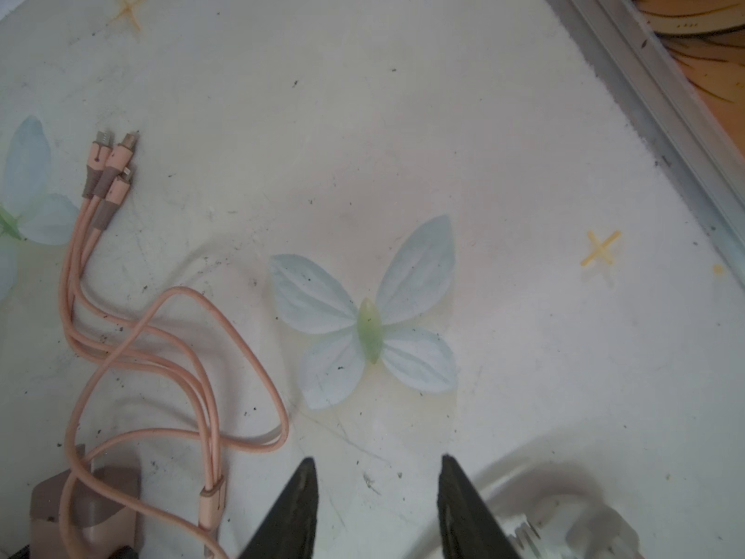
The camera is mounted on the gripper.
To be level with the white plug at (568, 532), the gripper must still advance 0.016 metres.
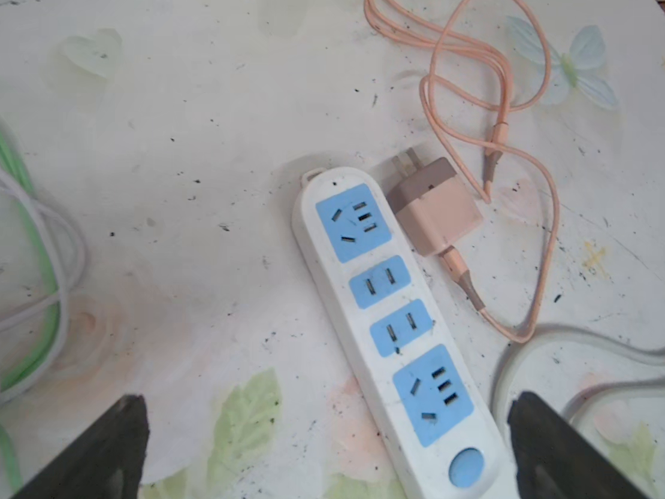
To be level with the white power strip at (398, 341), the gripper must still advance 0.090 metres.
